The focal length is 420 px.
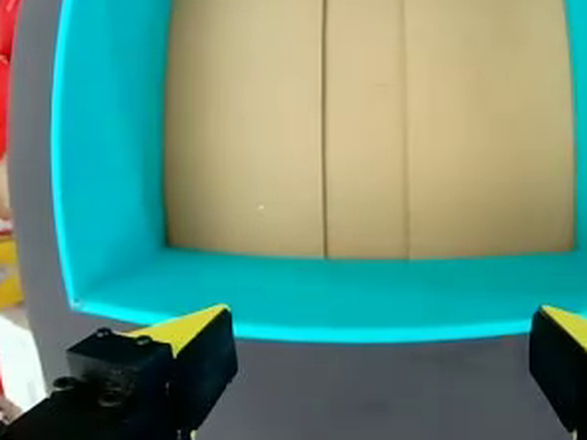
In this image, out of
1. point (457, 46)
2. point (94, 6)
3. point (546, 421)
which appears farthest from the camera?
point (546, 421)

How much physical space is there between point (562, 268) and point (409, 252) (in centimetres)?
12.1

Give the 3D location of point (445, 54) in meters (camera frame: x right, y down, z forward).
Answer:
(0.118, -0.131, 0.298)

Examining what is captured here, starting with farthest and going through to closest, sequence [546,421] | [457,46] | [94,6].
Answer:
[546,421], [457,46], [94,6]

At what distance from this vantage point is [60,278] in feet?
1.378

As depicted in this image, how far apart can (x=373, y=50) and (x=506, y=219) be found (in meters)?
0.175

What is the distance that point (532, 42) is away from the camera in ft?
0.919

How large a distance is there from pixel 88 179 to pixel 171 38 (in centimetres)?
16.0

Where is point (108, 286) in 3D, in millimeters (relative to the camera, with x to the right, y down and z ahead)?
(-130, 49, 270)

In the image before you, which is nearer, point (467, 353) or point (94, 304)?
point (94, 304)

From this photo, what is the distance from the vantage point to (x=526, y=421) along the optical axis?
0.339 meters

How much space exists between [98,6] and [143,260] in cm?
19.5

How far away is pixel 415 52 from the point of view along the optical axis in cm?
30.2

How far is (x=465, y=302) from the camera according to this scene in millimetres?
228

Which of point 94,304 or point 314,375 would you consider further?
point 314,375

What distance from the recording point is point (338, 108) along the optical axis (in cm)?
32.3

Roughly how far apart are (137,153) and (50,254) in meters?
0.202

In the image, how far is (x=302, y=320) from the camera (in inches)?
8.83

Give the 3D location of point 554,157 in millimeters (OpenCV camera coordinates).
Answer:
(211, -47, 292)

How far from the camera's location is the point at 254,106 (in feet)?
1.101

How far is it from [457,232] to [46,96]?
17.20 inches

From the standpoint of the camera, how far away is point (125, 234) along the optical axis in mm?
307

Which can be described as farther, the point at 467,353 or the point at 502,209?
the point at 467,353
